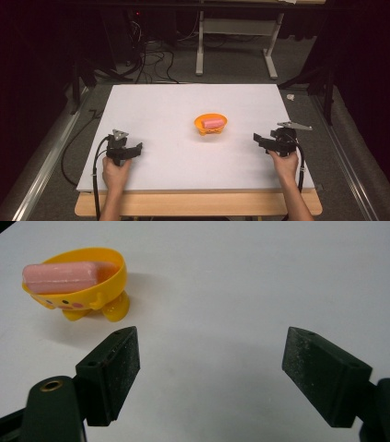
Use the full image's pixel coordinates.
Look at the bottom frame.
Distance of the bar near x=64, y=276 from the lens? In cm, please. 18.4
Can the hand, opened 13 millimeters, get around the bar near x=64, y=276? No.
